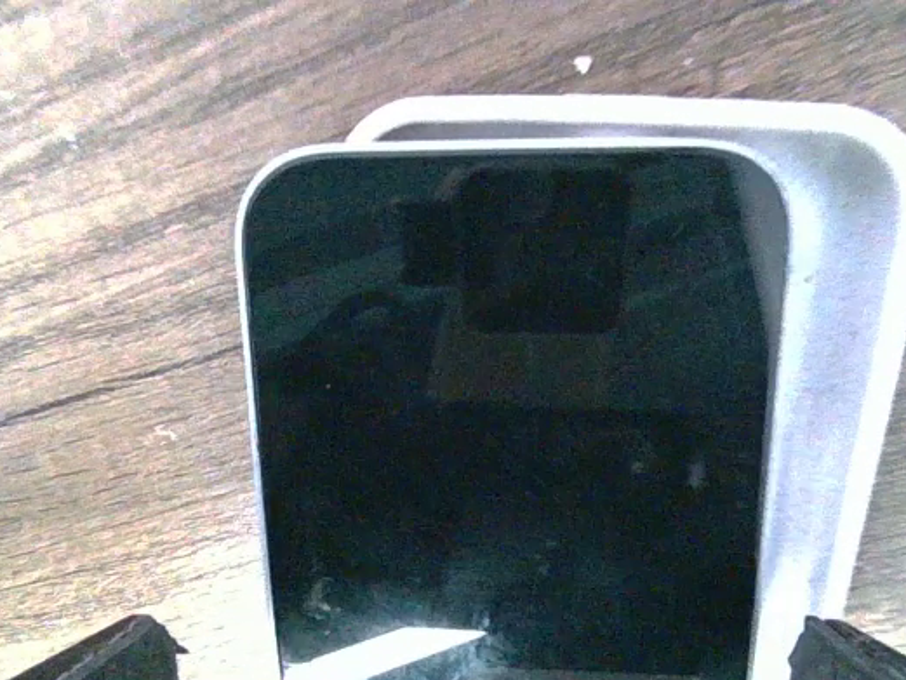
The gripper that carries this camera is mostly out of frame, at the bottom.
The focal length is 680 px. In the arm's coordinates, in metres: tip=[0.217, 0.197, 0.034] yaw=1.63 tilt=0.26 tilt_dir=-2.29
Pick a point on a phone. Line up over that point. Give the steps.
Phone: pixel (508, 352)
Going straight down, the gripper lands at: (489, 645)
Offset right in the picture: about 0.003 m
Offset up in the picture: about 0.044 m
Picture right, in the arm's axes = (cos(yaw), sin(yaw)) = (cos(1.63), sin(1.63)) = (-0.059, 0.998)
Picture up, in the arm's axes = (-sin(yaw), cos(yaw)) = (-0.998, -0.059)
Move = offset right * picture right + offset up * picture up = 0.003 * (-0.059, 0.998) + 0.044 * (-0.998, -0.059) = (-0.044, 0.000) m
Goal = tip + move = (0.217, 0.197) + (-0.044, 0.000) = (0.173, 0.197) m
Length of the move = sqrt((-0.044)^2 + 0.000^2) = 0.044 m
Lined up already (within 0.02 m)? 0.044 >= 0.02, so no
